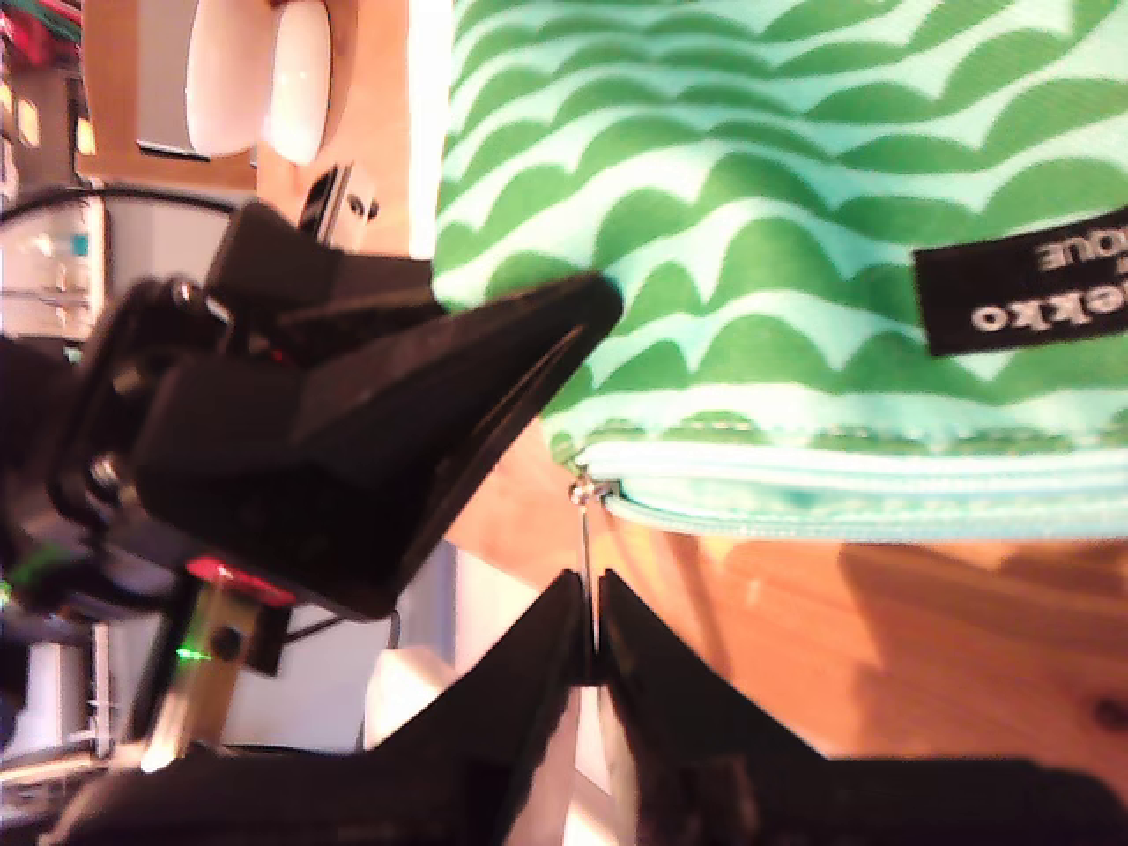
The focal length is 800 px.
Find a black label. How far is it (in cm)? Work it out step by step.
Pixel: (1023, 296)
Opposite edges: (1018, 234), (1041, 345)
Apparent span = sqrt((1041 - 1018)^2 + (345 - 234)^2) = 113 px
True span ≈ 1.8 cm
Distance from the camera = focal length * true span / apparent span = 800 * 1.8 / 113 = 12.7 cm
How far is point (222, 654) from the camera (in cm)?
15.3
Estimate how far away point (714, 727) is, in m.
0.083
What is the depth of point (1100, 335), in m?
0.116
